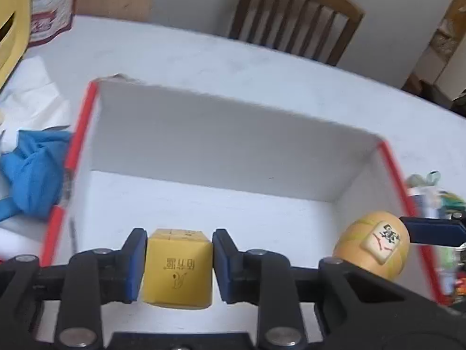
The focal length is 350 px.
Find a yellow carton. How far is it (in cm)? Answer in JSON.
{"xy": [178, 268], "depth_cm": 14.4}
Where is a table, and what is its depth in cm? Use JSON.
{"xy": [283, 64], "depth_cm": 57.9}
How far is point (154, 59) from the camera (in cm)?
49.8
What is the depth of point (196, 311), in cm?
26.6
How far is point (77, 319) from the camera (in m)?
0.066
